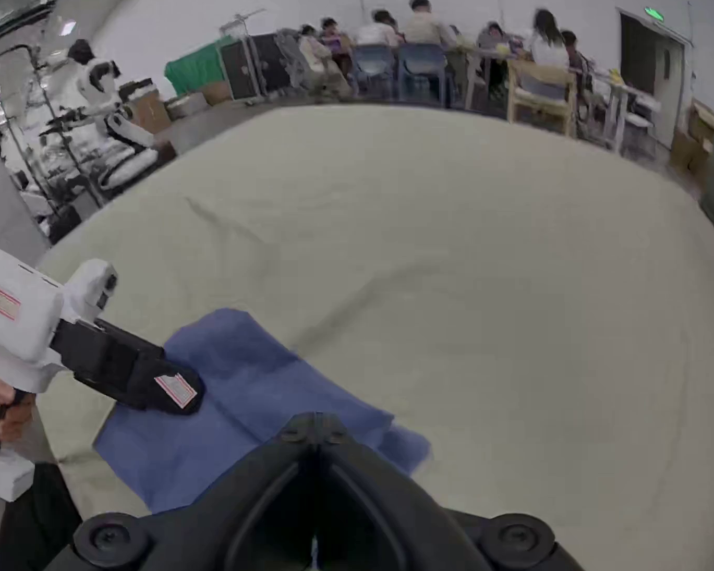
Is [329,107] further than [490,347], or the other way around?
[329,107]

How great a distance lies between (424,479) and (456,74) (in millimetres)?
3652

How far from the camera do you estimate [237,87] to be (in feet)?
14.209

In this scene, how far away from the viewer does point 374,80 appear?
11.034 ft

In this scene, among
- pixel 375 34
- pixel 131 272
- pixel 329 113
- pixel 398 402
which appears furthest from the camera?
pixel 375 34

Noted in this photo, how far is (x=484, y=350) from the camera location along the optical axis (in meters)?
0.307

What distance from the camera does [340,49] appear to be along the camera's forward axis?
10.650 feet

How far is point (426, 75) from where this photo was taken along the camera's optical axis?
2.421m

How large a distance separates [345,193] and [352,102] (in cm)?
376.2

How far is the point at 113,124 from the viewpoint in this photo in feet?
5.236

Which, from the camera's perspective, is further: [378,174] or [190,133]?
[190,133]

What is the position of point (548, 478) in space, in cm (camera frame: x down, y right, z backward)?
(17.1, 18.4, -20.1)

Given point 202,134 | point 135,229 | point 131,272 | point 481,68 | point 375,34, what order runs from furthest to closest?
point 202,134 → point 481,68 → point 375,34 → point 135,229 → point 131,272

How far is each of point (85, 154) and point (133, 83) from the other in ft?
20.072

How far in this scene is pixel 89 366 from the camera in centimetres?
14.8

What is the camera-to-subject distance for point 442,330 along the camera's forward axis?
0.330 m

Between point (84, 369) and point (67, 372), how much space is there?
313 mm

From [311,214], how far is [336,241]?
4.03 inches

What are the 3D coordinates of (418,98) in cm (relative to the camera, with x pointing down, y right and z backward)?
(-229.1, 82.8, -319.9)

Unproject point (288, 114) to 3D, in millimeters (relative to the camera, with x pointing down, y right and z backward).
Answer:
(-832, -305, -1263)

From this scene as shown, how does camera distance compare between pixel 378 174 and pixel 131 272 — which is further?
pixel 378 174

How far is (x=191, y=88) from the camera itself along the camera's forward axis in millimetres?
6597

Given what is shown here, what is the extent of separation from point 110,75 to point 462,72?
134.63 inches
